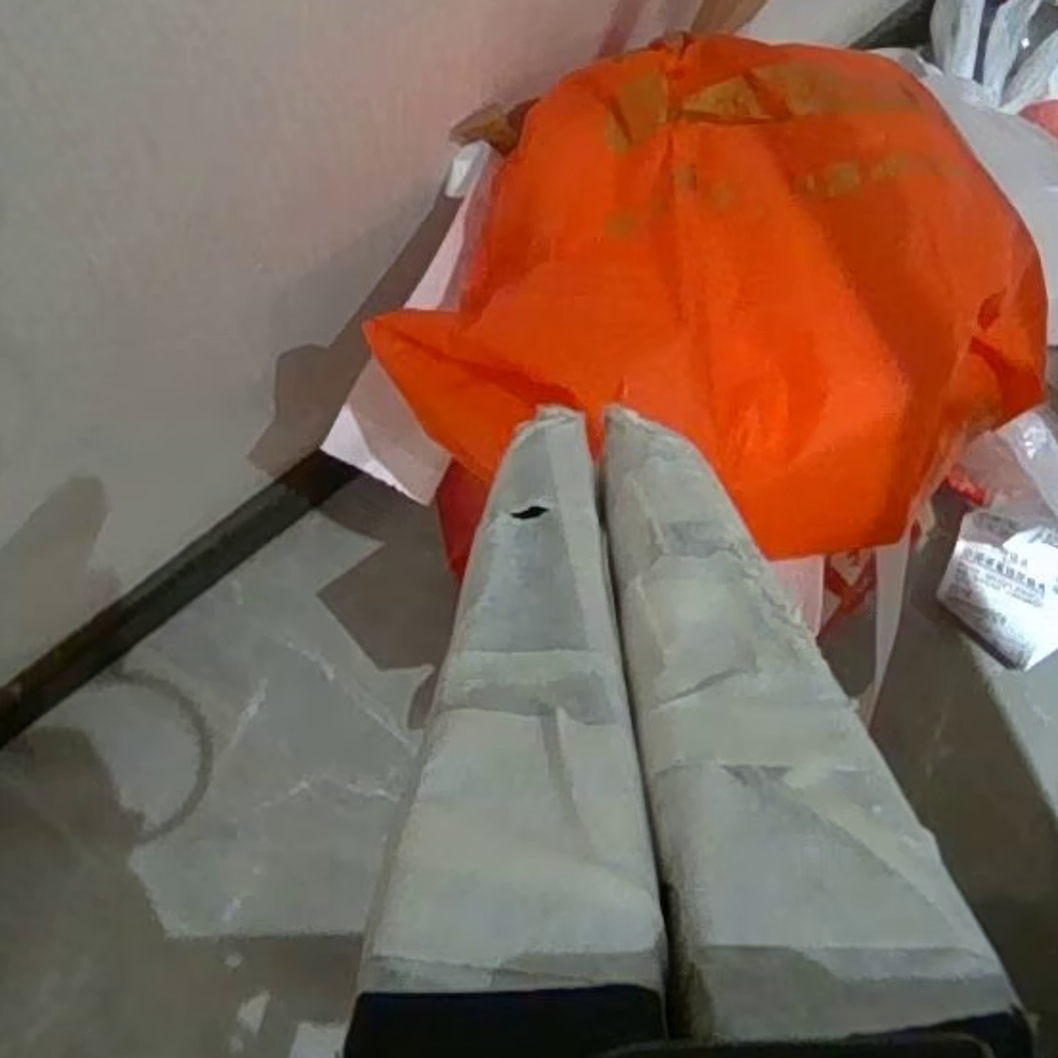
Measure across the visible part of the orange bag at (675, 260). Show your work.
Real size ≈ 19.5 cm
Opposite edges: (528, 115), (919, 500)
Apparent size = √((919 - 528)² + (500 - 115)²) = 549 px
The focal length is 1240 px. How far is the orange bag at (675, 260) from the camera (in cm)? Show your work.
Depth = focal length × real size / apparent size = 1240 × 19.5 / 549 = 44.0 cm
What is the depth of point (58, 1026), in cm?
64.6
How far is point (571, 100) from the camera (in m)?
0.449
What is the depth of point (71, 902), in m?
0.663
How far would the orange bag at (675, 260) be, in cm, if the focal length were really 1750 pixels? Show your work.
Depth = focal length × real size / apparent size = 1750 × 19.5 / 549 = 62.2 cm
